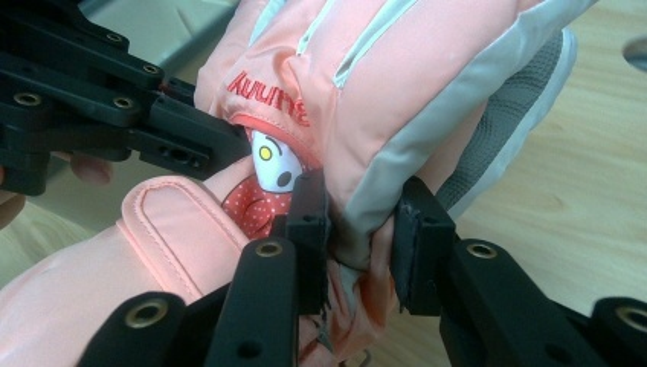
Compared with the spot at pixel (x=399, y=318), the spot at pixel (x=569, y=86) is farther from the lens by 7cm.
From the look of it, the spot at pixel (x=601, y=208) is 20cm from the camera.
In camera coordinates, the spot at pixel (x=402, y=257) has a depth of 9cm.
Measured point to point, the spot at pixel (x=41, y=256) and the spot at pixel (x=402, y=257) are 32cm apart.
The depth at the spot at pixel (x=530, y=236) is 20cm.
The spot at pixel (x=344, y=121) lies at roughly 8cm from the camera.
